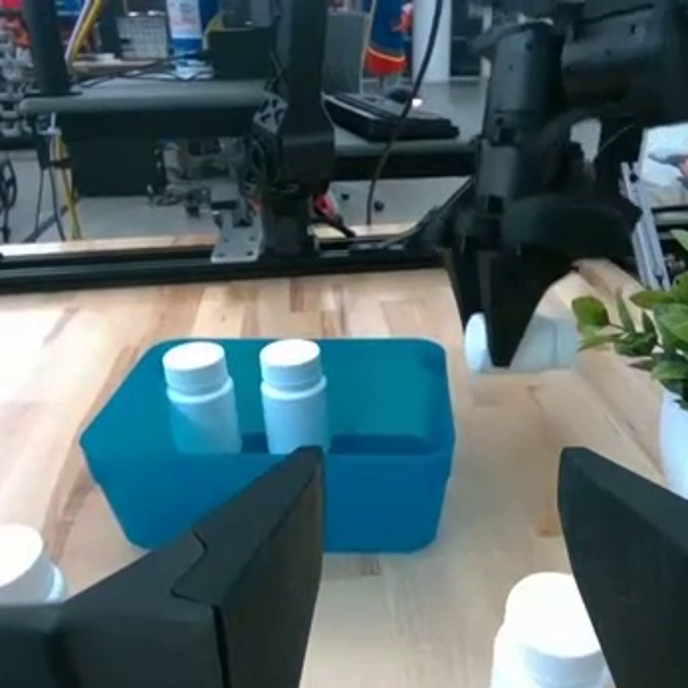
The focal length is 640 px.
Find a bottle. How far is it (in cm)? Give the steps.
Pixel: (294, 385)
Endpoints: (262, 398), (325, 393)
Size in the image = sqrt((325 - 262)**2 + (398 - 393)**2) = 63 px
Physical size ~ 3.7 cm
Distance from the camera = focal length * physical size / size in the image = 640 * 3.7 / 63 = 37.6 cm
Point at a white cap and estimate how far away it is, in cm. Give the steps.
Pixel: (193, 363)
Endpoints: (166, 373), (224, 362)
Size in the image = sqrt((224 - 166)**2 + (373 - 362)**2) = 59 px
Physical size ~ 3.3 cm
Distance from the camera = focal length * physical size / size in the image = 640 * 3.3 / 59 = 35.8 cm
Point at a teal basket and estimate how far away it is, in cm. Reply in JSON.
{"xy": [383, 385], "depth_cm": 41.6}
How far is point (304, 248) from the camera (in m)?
0.70
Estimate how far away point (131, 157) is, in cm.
101.5
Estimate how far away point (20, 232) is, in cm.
346.8
